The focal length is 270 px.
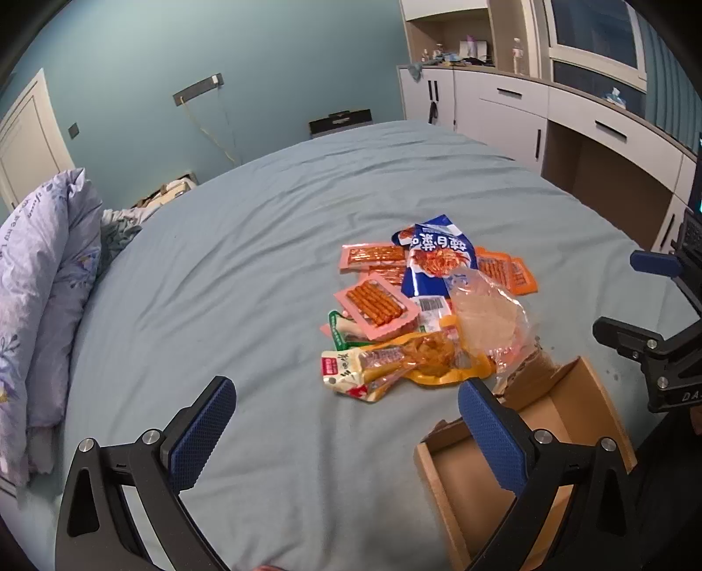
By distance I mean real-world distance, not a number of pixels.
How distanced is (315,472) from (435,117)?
6.118 feet

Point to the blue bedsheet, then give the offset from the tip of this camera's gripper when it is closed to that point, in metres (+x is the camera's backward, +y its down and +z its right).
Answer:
[246,272], offset (-0.295, -0.082, -0.166)

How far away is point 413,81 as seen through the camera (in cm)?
135.0

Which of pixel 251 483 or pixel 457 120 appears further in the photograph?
pixel 457 120

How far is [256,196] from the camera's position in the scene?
2.061 ft

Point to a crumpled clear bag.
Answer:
[491, 316]

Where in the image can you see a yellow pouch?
[420,358]

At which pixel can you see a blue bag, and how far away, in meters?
[441,257], 0.328 meters

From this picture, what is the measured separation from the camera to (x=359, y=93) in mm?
1464

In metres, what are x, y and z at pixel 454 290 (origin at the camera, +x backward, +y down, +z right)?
(-0.203, -0.009, 0.085)

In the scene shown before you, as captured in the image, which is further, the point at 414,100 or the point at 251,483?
the point at 414,100

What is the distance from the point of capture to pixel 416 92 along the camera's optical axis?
4.599 ft

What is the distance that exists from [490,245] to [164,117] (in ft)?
6.305

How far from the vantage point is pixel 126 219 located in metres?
0.716

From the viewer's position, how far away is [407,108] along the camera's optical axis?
1576 millimetres

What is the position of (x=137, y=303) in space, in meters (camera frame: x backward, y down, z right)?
(-0.443, 0.004, -0.437)

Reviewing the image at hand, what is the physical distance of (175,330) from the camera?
37.0 cm

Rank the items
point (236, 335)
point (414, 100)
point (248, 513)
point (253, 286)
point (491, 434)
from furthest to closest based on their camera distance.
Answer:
point (414, 100) > point (253, 286) > point (236, 335) > point (248, 513) > point (491, 434)

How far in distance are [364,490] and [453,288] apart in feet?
0.634

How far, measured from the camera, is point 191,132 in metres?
1.289

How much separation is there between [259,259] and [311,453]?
323mm
